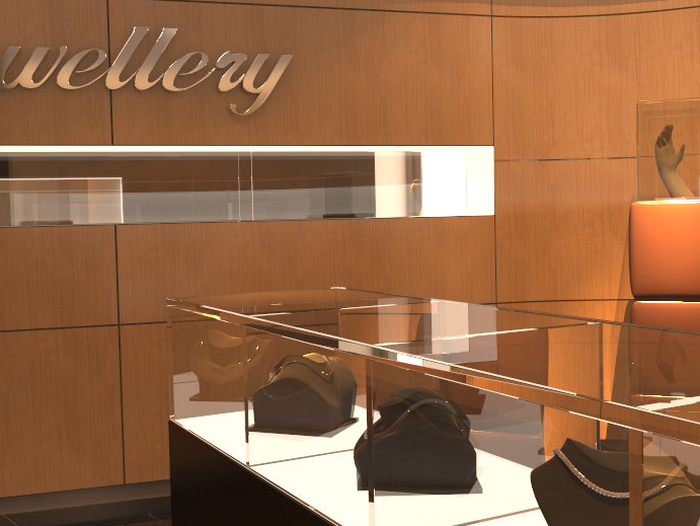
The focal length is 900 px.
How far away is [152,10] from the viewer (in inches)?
181

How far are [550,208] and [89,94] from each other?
2.66 metres

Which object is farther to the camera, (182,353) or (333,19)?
(333,19)

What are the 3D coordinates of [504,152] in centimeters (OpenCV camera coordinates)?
(90, -64, 524)

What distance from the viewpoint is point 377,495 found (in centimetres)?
163

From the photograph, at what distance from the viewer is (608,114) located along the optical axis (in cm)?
525

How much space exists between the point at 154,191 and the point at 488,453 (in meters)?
3.60

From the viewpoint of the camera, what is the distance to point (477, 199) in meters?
5.20

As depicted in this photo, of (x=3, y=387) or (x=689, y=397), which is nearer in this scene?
(x=689, y=397)

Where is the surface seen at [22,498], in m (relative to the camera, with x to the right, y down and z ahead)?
(-1.66, 1.19, 4.57)

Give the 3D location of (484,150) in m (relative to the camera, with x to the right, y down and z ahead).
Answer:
(0.78, -0.65, 5.20)

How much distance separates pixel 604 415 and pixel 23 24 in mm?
4067

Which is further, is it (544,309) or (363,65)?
(544,309)

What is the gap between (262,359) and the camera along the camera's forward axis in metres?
2.08

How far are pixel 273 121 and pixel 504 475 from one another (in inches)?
147

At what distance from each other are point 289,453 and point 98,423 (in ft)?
9.55

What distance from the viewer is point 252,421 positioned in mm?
2156

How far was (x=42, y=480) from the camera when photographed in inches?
179

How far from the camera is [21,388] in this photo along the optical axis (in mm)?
4494

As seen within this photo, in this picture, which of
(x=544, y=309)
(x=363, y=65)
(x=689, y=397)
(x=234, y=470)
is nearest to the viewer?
(x=689, y=397)

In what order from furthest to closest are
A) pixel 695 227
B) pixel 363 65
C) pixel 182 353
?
pixel 363 65 → pixel 695 227 → pixel 182 353

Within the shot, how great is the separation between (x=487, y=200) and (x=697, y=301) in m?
1.34

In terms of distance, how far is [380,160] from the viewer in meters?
5.01
